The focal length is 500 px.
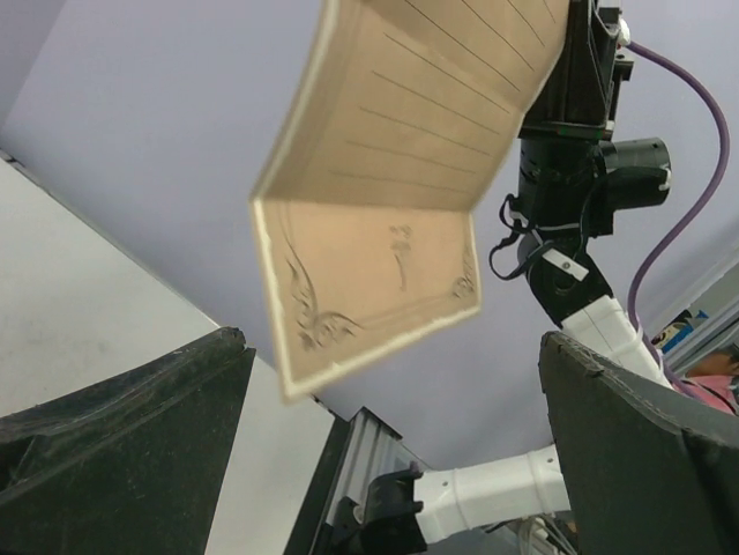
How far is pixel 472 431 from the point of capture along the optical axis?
878 mm

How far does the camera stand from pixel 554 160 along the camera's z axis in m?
0.36

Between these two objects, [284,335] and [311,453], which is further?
[311,453]

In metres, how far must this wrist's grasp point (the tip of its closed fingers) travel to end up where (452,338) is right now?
0.69

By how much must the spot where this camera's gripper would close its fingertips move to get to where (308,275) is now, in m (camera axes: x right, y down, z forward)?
(-0.026, -0.019, 0.017)

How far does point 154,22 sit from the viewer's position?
74.7 centimetres

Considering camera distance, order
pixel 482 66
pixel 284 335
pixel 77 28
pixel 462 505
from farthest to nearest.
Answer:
1. pixel 77 28
2. pixel 462 505
3. pixel 482 66
4. pixel 284 335

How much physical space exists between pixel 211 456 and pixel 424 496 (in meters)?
0.47

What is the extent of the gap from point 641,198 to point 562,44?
16.8cm

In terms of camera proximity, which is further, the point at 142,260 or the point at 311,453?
the point at 142,260

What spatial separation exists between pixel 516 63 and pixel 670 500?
218 millimetres

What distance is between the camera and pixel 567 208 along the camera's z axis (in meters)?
0.39

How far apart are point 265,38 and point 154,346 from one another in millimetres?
458

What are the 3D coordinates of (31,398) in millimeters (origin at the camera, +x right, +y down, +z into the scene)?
(-345, 124, 535)

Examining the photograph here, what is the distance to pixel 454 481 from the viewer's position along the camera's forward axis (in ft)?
1.79

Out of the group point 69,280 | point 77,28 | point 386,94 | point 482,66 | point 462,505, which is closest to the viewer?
point 386,94

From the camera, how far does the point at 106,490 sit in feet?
0.28

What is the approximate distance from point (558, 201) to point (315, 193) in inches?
10.93

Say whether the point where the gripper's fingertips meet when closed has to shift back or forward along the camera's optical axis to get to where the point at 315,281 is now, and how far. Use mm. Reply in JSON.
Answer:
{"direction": "forward", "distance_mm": 19}

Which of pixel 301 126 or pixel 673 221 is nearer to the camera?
pixel 301 126

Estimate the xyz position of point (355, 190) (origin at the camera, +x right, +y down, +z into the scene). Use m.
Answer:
(-0.005, -0.033, 0.190)

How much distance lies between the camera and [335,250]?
18.1 centimetres

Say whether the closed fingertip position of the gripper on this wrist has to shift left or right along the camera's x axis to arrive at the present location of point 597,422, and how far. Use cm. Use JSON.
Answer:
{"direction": "right", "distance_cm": 4.0}

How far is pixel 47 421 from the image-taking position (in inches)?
3.20

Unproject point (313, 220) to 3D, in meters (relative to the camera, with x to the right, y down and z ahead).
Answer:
(-0.019, -0.019, 0.173)

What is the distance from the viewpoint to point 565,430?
120mm

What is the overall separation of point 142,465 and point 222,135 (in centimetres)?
75.4
